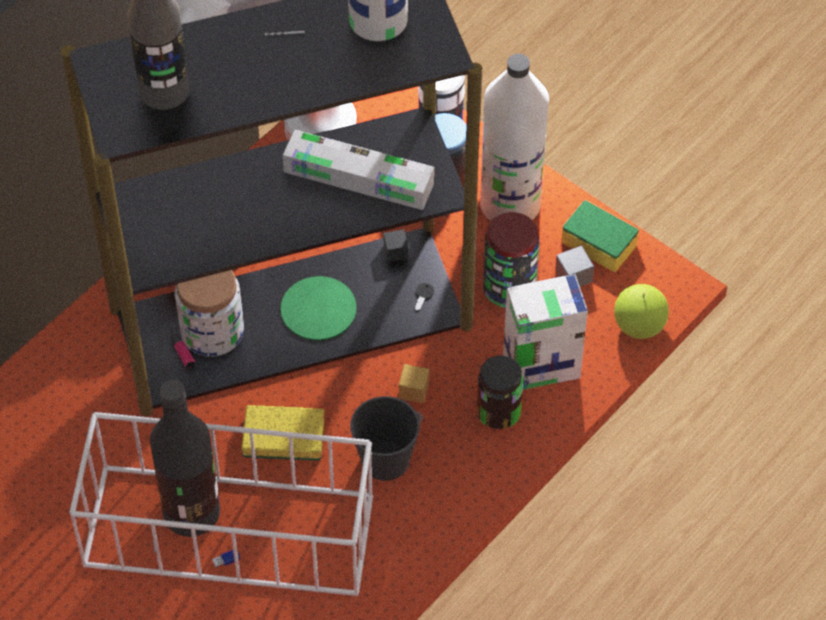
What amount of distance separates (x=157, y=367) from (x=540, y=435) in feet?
1.75

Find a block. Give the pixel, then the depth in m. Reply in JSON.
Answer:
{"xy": [575, 265], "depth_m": 3.280}

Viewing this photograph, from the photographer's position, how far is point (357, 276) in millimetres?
3306

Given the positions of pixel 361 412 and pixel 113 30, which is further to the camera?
pixel 113 30

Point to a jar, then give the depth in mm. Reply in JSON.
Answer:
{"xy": [499, 392], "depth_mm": 3097}

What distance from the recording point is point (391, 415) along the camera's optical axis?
312.5 cm

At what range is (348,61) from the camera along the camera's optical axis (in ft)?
9.24

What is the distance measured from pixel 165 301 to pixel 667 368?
1233 mm

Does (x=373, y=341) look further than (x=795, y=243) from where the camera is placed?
No

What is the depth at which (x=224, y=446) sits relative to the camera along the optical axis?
10.374 feet

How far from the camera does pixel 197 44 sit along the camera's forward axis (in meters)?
2.83

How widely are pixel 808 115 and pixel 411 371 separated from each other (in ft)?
5.31

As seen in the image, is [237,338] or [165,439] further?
[237,338]

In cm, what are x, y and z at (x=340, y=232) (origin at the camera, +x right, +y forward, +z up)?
(-9.3, 301.3, 10.0)

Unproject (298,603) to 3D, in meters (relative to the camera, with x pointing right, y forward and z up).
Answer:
(-0.148, 3.031, -0.377)

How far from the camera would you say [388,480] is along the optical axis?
313.0 centimetres

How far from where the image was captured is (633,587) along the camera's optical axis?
397.0 centimetres

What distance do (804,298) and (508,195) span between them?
115.9 cm

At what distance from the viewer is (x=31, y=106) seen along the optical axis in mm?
3428
